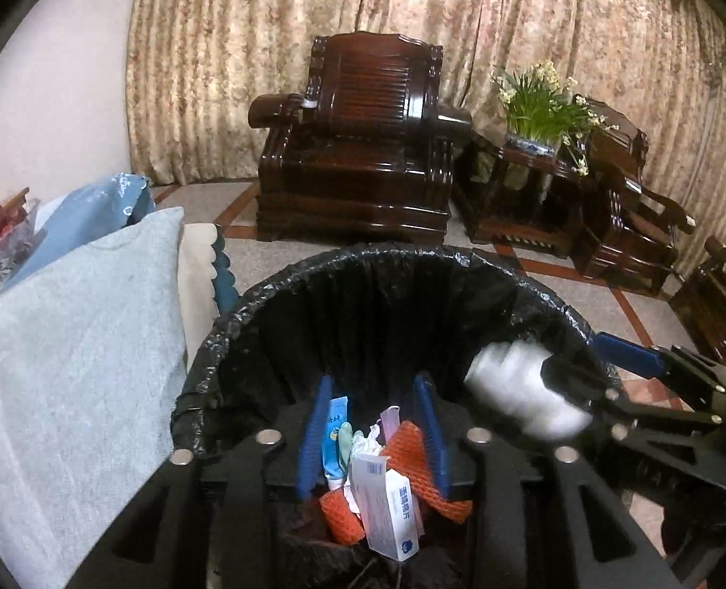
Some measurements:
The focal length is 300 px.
1. How far is the surface at column 185, row 99 to the surface at column 405, row 334?
220.4 cm
2. For this image, determine the depth of the surface at column 185, row 99.
145.4 cm
3. Which lies at the greater depth: the surface at column 589, row 191 or the surface at column 247, row 159?
the surface at column 247, row 159
